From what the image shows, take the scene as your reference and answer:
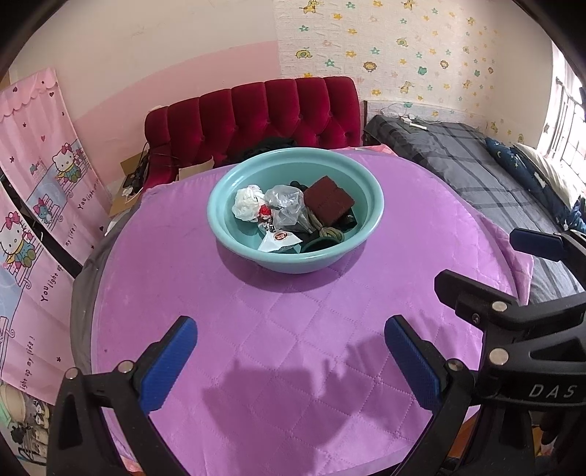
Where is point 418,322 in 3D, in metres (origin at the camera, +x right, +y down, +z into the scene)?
(0.186, 0.100, 0.276)

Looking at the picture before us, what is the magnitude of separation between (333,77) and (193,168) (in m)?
0.968

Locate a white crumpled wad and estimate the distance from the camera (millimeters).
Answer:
(247, 203), 355 millimeters

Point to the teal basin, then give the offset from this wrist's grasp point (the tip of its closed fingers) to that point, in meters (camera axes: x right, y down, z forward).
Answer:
(370, 223), offset (0.104, -0.073, 0.144)

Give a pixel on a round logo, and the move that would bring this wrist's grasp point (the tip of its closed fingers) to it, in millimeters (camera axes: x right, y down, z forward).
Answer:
(278, 237), offset (-16, -59, 214)

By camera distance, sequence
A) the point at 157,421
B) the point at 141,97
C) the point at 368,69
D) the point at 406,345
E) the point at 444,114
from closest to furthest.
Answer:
the point at 406,345
the point at 157,421
the point at 141,97
the point at 368,69
the point at 444,114

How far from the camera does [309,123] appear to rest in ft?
3.605

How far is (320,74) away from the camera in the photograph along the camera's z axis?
1021 millimetres

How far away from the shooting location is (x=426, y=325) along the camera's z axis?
27.1 centimetres

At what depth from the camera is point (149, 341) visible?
28.7 cm

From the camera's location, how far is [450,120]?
125.6cm

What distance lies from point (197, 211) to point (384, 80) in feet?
4.860

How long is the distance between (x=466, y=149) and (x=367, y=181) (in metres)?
1.433

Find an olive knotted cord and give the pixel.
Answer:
(329, 230)

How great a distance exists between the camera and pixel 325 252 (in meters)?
0.252

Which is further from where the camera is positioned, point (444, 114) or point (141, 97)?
point (444, 114)

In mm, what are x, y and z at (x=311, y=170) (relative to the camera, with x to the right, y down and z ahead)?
(45, -163, 418)

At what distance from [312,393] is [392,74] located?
1.720m

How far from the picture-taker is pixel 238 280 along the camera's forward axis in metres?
0.351

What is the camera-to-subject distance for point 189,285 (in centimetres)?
34.9

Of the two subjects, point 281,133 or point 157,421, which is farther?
point 281,133
